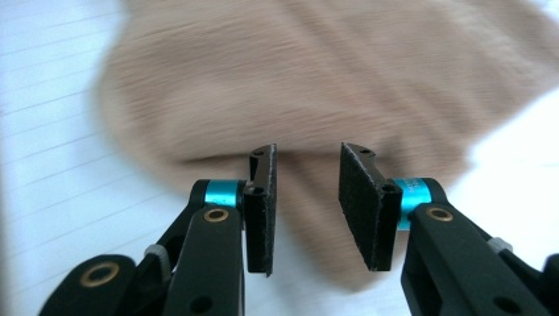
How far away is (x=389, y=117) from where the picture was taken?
0.681 ft

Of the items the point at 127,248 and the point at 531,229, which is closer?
the point at 127,248

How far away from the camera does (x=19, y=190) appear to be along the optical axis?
0.160 m

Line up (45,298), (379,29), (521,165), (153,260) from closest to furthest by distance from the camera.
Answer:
(153,260), (45,298), (521,165), (379,29)

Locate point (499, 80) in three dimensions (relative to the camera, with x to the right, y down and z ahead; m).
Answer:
(0.184, -0.064, 0.238)

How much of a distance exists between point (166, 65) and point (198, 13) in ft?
0.216

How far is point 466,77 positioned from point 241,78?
18.5 cm

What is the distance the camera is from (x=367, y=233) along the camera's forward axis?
0.086 m

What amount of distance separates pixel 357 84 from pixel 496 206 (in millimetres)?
123

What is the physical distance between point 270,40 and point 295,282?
0.613 feet

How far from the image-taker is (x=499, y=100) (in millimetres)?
226

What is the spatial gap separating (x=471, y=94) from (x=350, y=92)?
10.0 centimetres

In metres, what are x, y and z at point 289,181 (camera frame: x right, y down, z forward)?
(0.006, 0.014, 0.176)

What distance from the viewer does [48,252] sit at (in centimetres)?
14.5

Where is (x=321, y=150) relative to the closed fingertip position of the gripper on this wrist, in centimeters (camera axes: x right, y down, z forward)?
(1.9, -1.1, 7.5)

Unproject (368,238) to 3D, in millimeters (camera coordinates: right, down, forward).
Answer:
(26, 24, 85)

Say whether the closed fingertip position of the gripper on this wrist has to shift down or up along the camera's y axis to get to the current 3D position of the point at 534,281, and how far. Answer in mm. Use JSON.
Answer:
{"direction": "down", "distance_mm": 18}

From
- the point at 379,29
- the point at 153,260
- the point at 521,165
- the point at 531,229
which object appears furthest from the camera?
the point at 379,29

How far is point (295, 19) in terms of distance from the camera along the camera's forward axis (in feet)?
0.836

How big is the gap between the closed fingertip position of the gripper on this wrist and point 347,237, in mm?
69

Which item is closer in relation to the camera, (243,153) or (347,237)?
(347,237)

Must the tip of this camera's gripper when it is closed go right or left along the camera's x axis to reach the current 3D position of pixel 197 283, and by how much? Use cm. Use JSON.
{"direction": "left", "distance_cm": 2.3}

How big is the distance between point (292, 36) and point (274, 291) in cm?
19.8

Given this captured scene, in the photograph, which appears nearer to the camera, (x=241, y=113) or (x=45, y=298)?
(x=45, y=298)

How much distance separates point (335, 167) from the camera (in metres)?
0.183

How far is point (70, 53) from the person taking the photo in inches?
8.40

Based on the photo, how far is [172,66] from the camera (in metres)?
0.215
